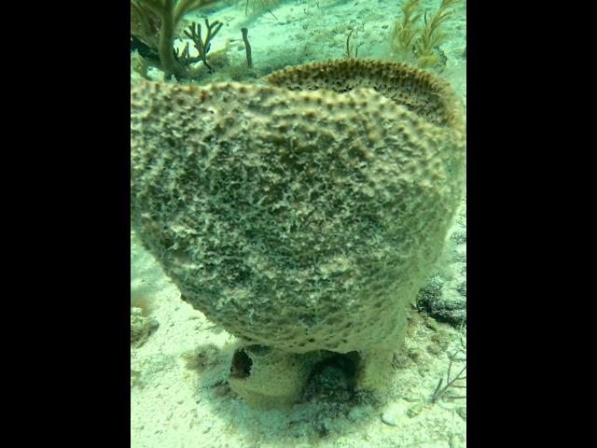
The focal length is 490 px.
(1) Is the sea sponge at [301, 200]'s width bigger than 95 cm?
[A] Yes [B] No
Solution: [B] No
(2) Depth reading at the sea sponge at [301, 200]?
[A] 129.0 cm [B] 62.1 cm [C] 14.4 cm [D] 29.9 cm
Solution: [B] 62.1 cm
